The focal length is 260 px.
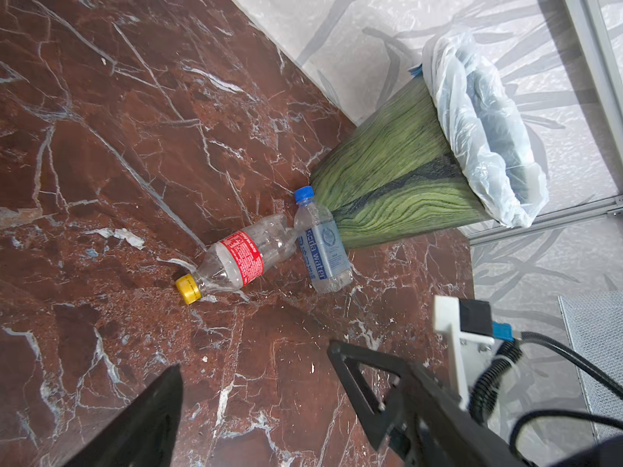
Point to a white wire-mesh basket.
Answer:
[618, 343]

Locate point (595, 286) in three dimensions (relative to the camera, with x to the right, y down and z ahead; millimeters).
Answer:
(710, 125, 718)

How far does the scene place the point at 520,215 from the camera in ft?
1.011

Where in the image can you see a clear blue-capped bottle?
(321,246)

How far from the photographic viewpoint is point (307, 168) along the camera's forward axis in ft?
1.655

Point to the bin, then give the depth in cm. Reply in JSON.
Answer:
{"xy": [396, 174], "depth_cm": 35.2}

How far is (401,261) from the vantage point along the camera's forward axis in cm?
63.4

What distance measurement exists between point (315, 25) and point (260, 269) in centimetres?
49.7

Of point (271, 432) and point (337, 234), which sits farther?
point (337, 234)

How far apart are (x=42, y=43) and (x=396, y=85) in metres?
0.611

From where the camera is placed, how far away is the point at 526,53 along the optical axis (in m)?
0.529

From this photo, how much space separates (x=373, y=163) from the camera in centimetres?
37.3

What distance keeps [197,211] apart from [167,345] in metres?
0.156

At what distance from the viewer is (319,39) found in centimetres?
55.9

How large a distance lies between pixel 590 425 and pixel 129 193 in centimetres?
98.3

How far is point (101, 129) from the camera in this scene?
287 mm

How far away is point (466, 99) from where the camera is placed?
10.87 inches

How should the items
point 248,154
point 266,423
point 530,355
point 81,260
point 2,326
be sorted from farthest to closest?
point 530,355 > point 248,154 > point 266,423 > point 81,260 > point 2,326

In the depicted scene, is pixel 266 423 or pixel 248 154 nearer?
pixel 266 423

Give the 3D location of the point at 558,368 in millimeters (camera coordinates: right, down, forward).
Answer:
(607, 312, 699)
